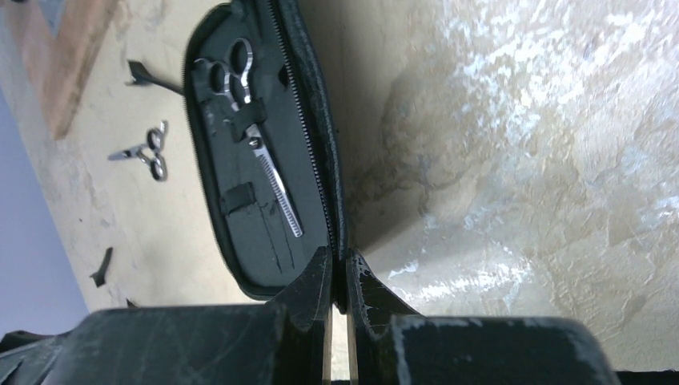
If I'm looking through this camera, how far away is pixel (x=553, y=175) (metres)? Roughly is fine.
0.15 m

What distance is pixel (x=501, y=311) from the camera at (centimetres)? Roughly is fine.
18 cm

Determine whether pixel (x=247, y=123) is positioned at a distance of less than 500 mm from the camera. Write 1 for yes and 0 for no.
1

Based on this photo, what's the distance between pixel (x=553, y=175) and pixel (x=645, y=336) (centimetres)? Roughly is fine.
8 cm

